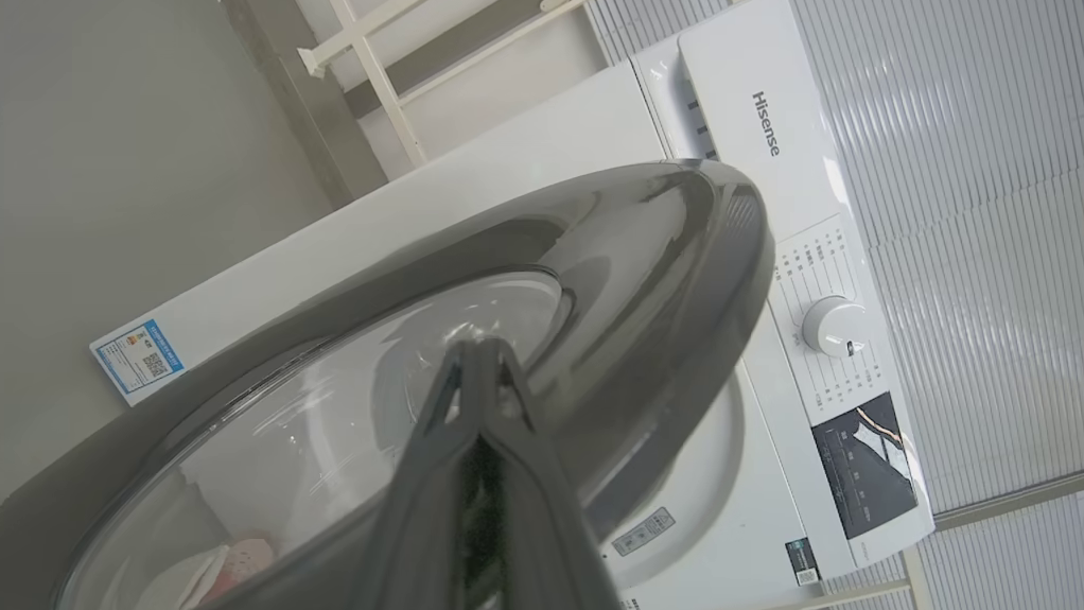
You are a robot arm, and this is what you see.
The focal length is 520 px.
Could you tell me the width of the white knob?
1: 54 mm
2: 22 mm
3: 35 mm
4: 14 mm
1
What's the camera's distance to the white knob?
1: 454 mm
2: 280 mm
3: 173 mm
1
